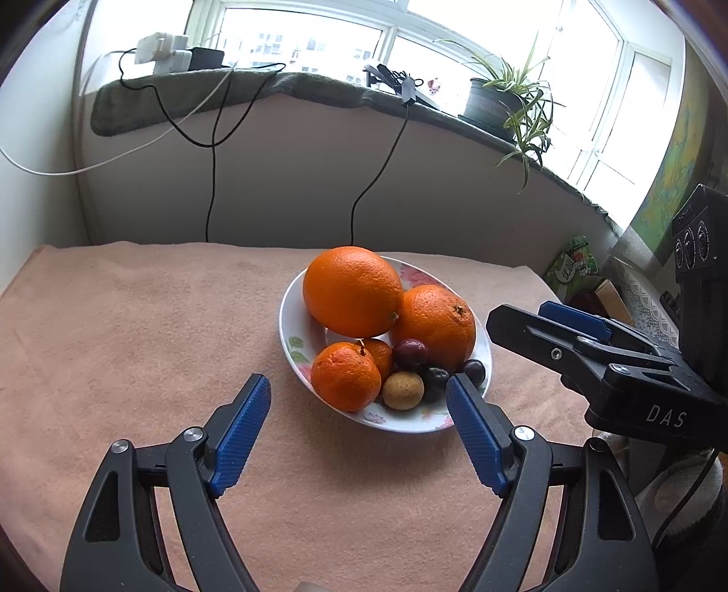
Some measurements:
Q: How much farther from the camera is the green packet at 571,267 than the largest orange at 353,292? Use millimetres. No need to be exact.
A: The green packet at 571,267 is farther by 488 millimeters.
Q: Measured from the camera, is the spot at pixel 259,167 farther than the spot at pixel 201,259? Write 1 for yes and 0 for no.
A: 1
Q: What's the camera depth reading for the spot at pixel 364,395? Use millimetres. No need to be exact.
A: 145 millimeters or so.
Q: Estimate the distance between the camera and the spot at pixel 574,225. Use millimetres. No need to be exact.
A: The camera is 627 millimeters from the spot at pixel 574,225.
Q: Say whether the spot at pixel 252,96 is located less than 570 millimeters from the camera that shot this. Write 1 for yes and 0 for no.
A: 1
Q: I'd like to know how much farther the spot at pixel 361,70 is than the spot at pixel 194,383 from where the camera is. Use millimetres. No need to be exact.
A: Close to 406 millimeters.
